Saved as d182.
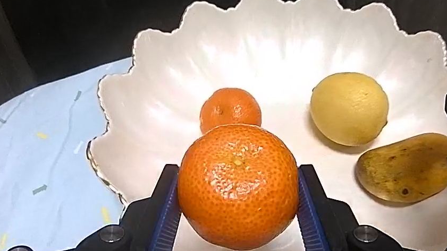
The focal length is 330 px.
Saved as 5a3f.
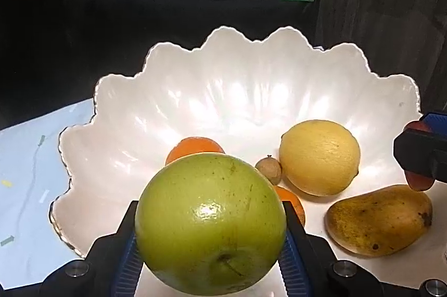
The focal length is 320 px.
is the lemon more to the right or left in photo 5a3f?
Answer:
right
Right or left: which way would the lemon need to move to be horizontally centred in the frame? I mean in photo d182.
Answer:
left
